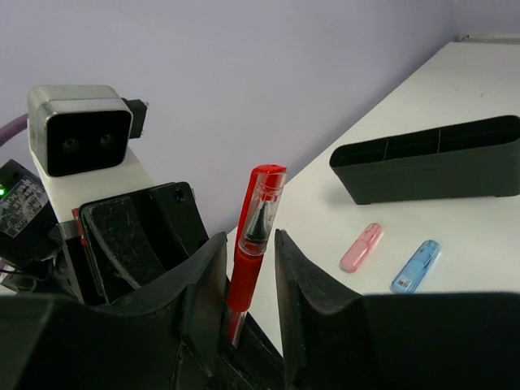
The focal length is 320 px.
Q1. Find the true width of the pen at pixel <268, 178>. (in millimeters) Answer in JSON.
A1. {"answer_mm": 11}

